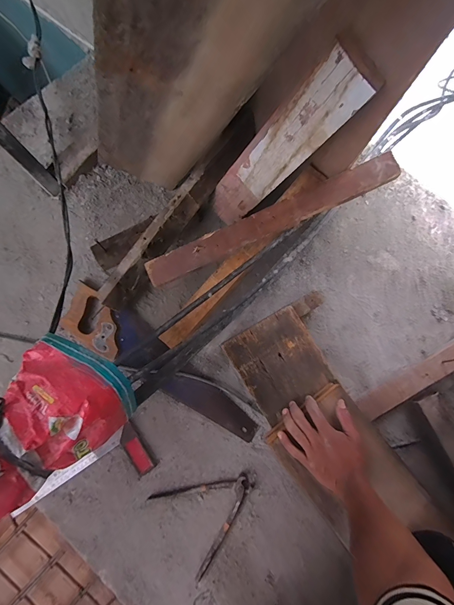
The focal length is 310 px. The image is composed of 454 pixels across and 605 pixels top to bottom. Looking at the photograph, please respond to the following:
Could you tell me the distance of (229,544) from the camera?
663 millimetres

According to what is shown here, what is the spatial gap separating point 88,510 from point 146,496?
12.4 cm

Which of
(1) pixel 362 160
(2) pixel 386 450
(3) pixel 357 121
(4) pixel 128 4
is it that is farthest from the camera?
(1) pixel 362 160

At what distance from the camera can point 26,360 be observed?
0.49 meters

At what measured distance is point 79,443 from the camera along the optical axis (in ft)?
1.56

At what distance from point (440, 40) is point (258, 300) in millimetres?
531

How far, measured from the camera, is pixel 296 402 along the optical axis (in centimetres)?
65.6

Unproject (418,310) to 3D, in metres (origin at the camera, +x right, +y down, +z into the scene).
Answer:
(0.475, 0.019, 0.772)

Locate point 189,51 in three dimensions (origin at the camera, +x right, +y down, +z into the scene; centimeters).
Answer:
(-4.1, -27.6, 34.4)

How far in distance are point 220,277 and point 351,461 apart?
1.431ft

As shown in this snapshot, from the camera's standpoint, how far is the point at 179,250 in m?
0.66

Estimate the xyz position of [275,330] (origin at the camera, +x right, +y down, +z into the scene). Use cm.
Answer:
(10.5, 6.2, 67.5)

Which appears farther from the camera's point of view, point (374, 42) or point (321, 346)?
point (321, 346)

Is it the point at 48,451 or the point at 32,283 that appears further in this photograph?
the point at 32,283

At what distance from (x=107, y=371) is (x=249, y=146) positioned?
48.0 centimetres

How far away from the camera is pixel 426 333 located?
0.76 metres

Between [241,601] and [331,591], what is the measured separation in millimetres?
190

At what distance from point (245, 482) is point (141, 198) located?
2.369 ft

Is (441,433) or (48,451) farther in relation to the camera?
(441,433)

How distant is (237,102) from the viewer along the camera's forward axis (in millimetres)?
406

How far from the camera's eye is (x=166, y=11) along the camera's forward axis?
0.30 m

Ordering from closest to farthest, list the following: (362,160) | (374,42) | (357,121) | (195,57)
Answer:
(195,57), (374,42), (357,121), (362,160)

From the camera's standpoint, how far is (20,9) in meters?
1.30
